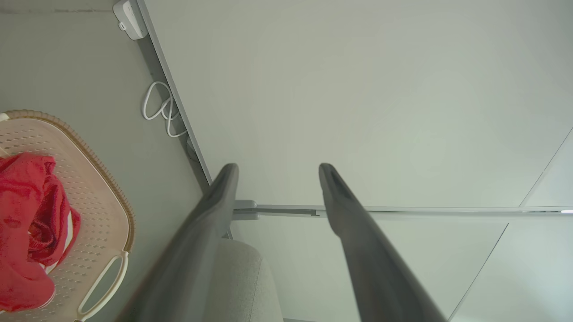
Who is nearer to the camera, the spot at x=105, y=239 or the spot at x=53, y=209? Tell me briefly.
The spot at x=53, y=209.
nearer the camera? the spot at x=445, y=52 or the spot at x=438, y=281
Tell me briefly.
The spot at x=445, y=52, it seems.
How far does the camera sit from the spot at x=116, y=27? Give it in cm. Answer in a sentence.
It's roughly 55.0 cm from the lens.
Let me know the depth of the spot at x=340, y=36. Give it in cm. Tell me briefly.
Close to 54.1 cm.
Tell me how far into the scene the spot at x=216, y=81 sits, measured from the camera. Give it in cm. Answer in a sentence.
It's 64.3 cm away.
